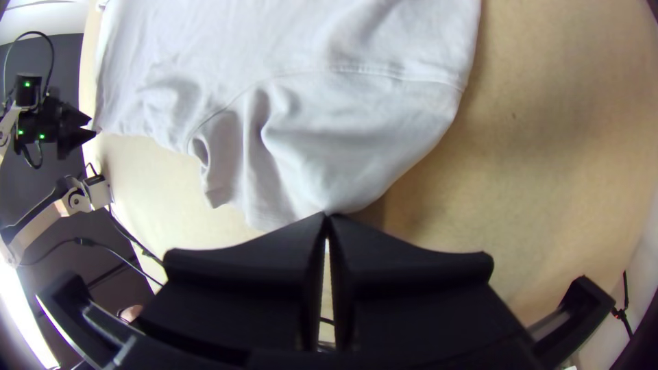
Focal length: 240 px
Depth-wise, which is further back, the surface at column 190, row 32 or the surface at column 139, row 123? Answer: Probably the surface at column 139, row 123.
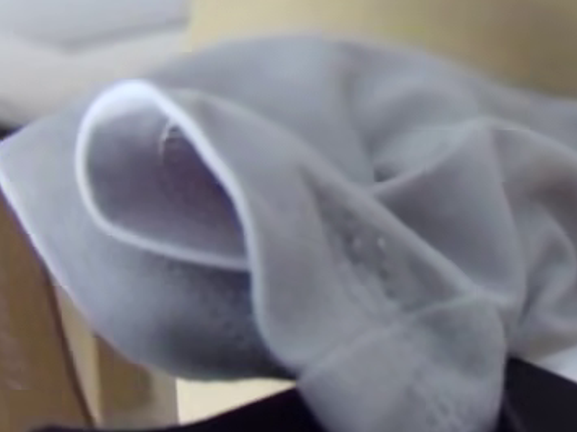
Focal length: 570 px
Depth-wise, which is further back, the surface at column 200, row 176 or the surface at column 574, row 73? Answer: Probably the surface at column 574, row 73.
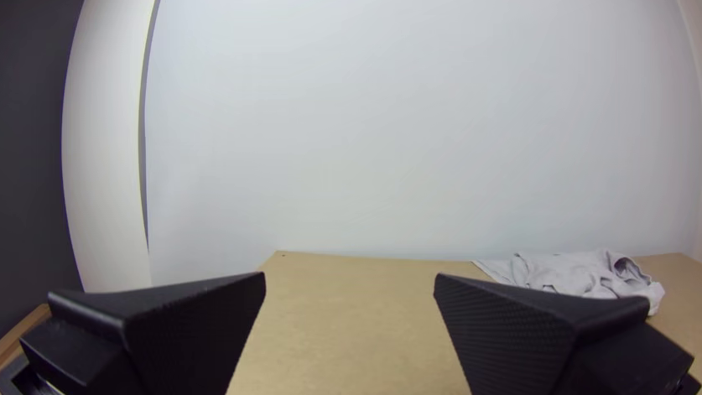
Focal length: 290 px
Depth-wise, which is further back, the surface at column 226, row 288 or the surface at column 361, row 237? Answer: Probably the surface at column 361, row 237.
